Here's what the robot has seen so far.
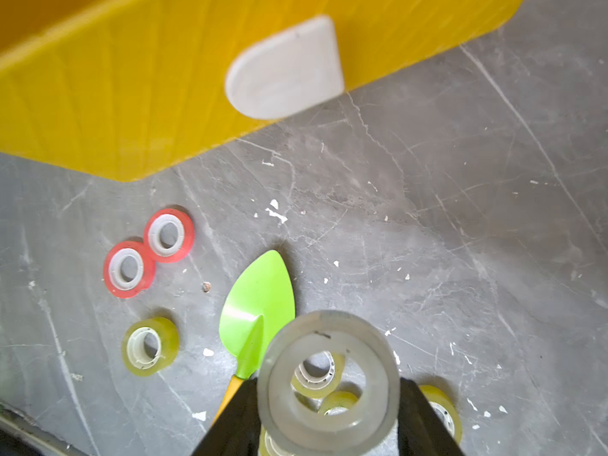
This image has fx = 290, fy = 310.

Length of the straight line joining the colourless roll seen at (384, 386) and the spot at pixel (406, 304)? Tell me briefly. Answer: It's about 173 millimetres.
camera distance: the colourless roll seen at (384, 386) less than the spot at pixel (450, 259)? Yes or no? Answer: Yes
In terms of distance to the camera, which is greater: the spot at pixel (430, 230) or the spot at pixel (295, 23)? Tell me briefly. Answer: Looks like the spot at pixel (430, 230).
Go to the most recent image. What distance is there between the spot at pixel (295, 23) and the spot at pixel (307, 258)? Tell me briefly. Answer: The distance is about 210 millimetres.
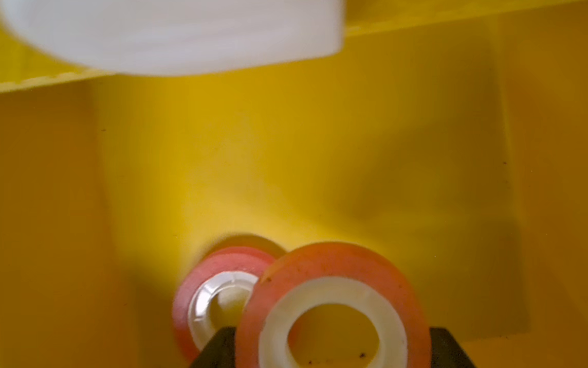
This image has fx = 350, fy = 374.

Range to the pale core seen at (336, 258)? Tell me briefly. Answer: Looks like 88 millimetres.
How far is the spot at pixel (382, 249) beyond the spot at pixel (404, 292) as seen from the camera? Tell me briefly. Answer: 66 millimetres, approximately.
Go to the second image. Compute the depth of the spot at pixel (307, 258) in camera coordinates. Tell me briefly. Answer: Close to 89 millimetres.
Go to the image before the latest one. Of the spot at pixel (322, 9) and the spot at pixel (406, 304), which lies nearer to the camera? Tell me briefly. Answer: The spot at pixel (322, 9), it seems.
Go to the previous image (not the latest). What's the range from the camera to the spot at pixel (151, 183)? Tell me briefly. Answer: 322 millimetres, roughly.
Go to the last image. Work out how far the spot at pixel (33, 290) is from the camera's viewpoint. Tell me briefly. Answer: Approximately 129 millimetres.
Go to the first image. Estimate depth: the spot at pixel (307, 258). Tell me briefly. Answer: I'd say 276 millimetres.
